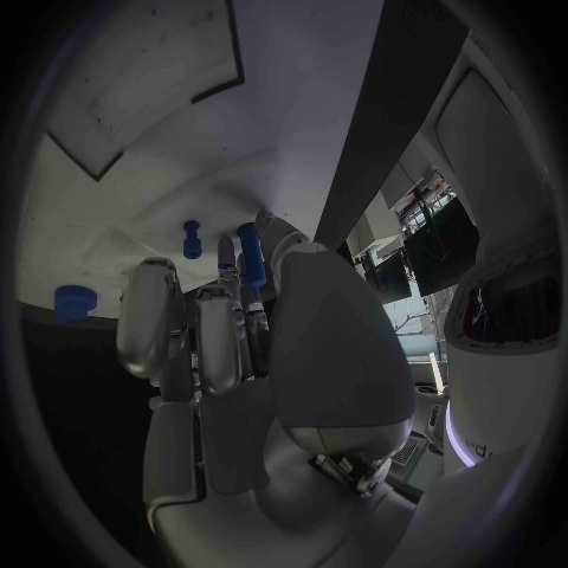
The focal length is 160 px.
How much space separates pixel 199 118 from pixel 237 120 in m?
0.018

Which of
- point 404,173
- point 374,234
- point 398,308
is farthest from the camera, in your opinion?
point 398,308

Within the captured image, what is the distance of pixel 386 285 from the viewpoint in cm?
144.0

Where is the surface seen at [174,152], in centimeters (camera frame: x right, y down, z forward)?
(-5.5, -5.3, 6.1)

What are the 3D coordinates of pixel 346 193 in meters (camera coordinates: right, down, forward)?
(0.071, -0.077, 0.157)

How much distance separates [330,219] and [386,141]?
4.30 inches

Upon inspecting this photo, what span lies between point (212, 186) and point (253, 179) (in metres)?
0.027

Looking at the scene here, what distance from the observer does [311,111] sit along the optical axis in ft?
0.224

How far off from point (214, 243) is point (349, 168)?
13.5 centimetres

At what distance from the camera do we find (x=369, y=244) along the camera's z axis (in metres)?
1.345

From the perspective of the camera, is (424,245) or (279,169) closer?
(279,169)

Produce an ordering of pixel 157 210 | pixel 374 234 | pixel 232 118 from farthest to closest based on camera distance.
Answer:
pixel 374 234
pixel 157 210
pixel 232 118

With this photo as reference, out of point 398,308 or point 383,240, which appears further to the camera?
point 398,308

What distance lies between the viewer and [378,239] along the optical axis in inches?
50.43

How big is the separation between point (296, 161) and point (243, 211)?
5.0cm

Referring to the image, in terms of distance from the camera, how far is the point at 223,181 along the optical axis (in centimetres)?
8.6

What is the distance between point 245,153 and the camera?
8.0cm

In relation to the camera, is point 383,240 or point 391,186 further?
point 383,240

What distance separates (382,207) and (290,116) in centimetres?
167.4

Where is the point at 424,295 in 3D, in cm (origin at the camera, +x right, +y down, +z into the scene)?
(97.1, 7.5, 82.4)

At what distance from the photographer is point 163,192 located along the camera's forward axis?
0.252 feet

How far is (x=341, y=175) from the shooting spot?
12.8 centimetres

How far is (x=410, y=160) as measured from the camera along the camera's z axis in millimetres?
613
